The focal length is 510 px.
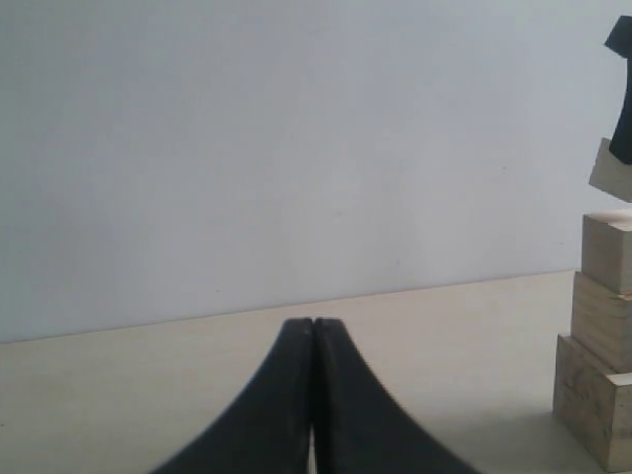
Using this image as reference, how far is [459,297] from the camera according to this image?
0.717m

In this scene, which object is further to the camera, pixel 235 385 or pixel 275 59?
pixel 275 59

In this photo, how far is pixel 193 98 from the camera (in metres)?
0.632

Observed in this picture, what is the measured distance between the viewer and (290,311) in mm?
717

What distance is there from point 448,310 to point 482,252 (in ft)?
0.407

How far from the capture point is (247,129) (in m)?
0.652

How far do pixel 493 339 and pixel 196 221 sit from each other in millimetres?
397

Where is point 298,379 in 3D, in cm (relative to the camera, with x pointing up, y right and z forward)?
(-2.4, -0.3, 8.9)

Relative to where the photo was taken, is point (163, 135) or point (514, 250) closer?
point (163, 135)

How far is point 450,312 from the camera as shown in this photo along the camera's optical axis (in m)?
0.680

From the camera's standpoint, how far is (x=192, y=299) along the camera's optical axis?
2.350 ft

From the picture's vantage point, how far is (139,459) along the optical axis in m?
0.465

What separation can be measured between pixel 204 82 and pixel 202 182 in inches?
4.97

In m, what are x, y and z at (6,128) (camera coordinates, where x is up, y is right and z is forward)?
(0.130, -0.369, 0.614)

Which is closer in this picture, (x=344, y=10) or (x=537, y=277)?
(x=344, y=10)

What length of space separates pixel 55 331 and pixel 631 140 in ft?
2.268

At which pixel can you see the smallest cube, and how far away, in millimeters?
(622,177), 357 millimeters

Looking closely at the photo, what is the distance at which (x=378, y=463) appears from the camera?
0.215ft
